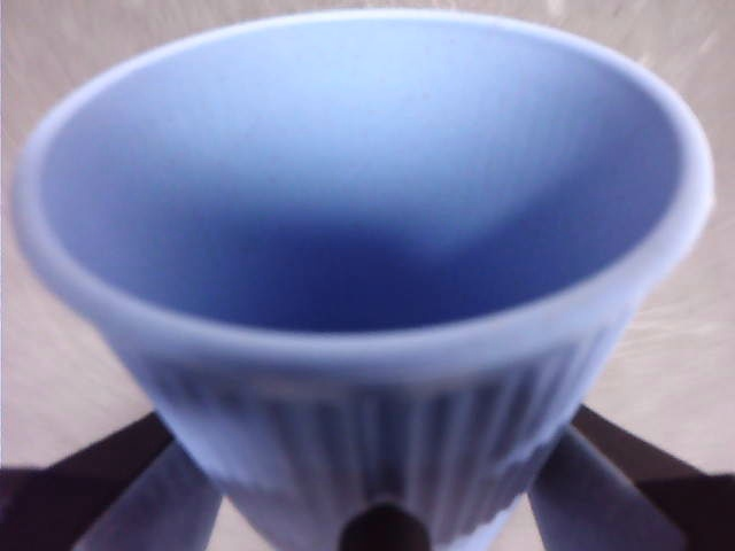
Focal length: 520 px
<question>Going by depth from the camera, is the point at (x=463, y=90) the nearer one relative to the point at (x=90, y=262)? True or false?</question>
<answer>false</answer>
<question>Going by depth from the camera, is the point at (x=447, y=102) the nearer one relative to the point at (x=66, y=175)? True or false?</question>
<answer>false</answer>
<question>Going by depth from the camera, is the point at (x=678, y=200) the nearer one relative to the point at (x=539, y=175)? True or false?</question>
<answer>true</answer>
